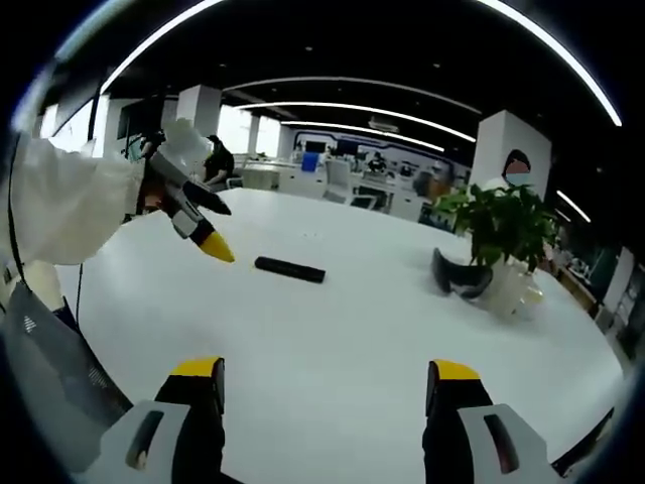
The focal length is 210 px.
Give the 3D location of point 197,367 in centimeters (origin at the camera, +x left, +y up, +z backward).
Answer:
(6.4, -5.4, -8.4)

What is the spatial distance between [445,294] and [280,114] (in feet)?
19.550

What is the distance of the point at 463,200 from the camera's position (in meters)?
0.503

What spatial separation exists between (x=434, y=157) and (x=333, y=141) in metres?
2.666

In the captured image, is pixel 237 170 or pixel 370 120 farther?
pixel 370 120

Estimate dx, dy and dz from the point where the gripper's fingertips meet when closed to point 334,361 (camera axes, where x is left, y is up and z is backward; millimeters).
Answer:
(-3, -78, -131)

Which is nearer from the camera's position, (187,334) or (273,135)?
(187,334)

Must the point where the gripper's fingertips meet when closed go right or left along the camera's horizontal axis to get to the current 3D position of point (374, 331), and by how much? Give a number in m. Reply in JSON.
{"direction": "right", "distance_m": 0.070}

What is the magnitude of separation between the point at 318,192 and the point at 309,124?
3.518 m

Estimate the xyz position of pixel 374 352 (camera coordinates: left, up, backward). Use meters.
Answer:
(-0.073, -0.133, -0.279)

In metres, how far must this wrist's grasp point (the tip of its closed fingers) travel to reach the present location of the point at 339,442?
0.133

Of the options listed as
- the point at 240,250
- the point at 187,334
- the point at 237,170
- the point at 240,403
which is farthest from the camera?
the point at 237,170

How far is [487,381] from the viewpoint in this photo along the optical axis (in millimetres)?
220

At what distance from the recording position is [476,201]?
455mm

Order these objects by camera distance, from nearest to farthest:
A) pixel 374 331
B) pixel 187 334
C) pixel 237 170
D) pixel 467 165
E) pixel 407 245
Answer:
1. pixel 187 334
2. pixel 374 331
3. pixel 407 245
4. pixel 237 170
5. pixel 467 165

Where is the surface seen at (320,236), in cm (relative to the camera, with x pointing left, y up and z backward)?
(0.7, 7.2, -65.2)

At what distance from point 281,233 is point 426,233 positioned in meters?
0.681

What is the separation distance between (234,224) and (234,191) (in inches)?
25.49

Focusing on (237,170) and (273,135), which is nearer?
(237,170)

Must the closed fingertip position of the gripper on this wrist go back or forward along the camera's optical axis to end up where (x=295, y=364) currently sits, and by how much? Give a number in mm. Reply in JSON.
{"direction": "forward", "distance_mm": 118}

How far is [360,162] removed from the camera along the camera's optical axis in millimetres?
4681

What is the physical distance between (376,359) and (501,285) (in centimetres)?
36.6

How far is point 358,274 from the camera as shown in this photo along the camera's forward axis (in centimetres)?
47.5

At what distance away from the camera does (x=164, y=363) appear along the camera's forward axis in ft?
0.631

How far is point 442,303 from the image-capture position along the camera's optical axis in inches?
16.20

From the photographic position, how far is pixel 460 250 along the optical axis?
78.2 cm

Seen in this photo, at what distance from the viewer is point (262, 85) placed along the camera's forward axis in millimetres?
3021
